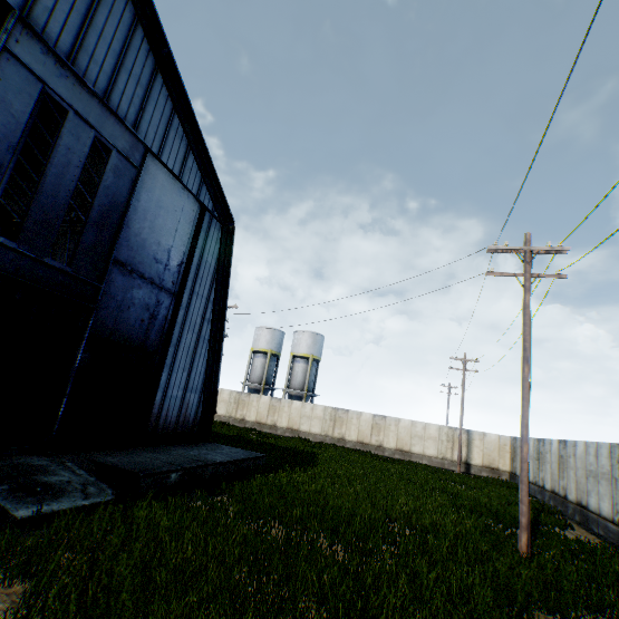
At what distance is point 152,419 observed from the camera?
14.4 m

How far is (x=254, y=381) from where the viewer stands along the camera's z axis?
45870 mm

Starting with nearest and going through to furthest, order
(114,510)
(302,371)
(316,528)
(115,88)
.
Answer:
(114,510), (316,528), (115,88), (302,371)

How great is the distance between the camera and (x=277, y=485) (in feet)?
39.4

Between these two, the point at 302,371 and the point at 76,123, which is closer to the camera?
the point at 76,123

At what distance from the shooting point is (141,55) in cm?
1279

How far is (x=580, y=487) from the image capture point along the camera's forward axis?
1636 centimetres

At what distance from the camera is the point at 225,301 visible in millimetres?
18268

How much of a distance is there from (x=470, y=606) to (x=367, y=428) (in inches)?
1167

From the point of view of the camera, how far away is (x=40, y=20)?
9.66 metres

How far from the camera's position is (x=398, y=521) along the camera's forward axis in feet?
34.7

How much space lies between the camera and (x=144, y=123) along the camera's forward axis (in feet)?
43.0

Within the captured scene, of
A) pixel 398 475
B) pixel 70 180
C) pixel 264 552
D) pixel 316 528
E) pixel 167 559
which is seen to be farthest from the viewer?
pixel 398 475

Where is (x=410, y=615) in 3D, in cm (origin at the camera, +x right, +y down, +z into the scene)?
(143, 433, 493)

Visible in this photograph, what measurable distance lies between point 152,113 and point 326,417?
1171 inches

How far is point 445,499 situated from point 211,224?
53.3 feet

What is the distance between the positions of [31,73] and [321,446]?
29.6 meters

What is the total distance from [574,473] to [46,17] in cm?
2647

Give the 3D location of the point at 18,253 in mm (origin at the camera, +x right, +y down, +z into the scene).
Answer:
(-7547, -1422, 9286)

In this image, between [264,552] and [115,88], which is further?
[115,88]

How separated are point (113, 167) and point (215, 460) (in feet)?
35.4

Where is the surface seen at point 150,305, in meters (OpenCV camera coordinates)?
(-6.20, -0.14, 13.86)

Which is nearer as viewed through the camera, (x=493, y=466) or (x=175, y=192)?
(x=175, y=192)
